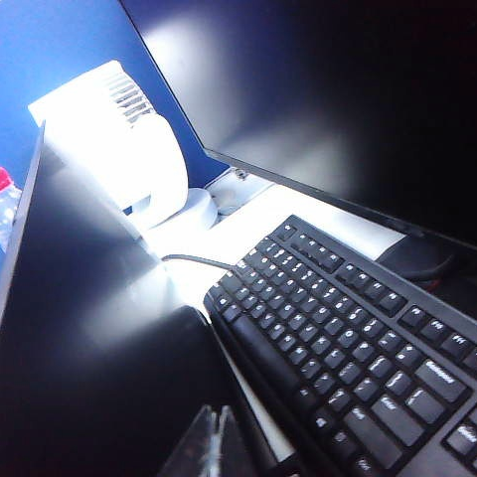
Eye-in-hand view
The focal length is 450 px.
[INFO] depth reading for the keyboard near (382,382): 0.317m.
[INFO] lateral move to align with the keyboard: 0.092m to the right.
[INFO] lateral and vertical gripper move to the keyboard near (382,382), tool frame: 0.092m to the right, 0.170m down.
